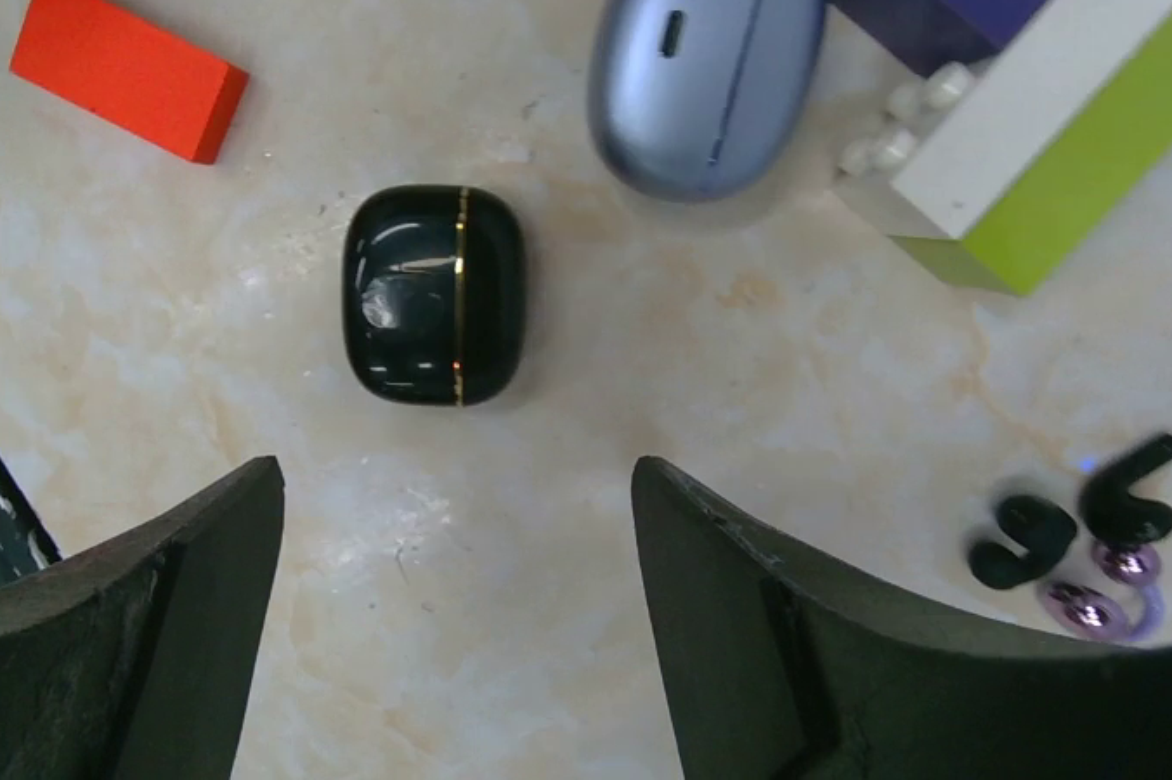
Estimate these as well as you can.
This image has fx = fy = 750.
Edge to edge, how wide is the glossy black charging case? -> 0.043m.
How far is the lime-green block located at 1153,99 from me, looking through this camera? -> 0.146m.
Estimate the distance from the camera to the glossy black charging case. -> 0.171m.
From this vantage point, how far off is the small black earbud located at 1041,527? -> 0.188m.
